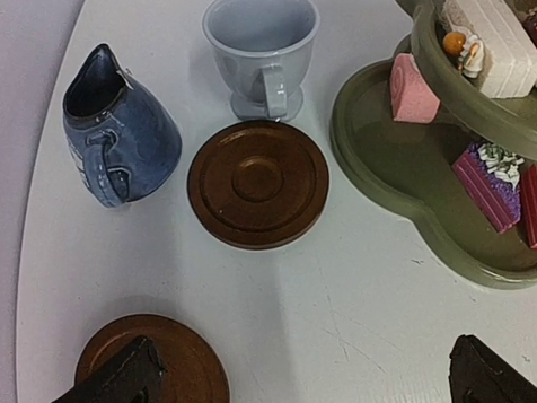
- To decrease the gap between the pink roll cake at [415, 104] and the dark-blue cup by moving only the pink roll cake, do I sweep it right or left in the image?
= left
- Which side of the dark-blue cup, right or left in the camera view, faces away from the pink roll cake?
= left
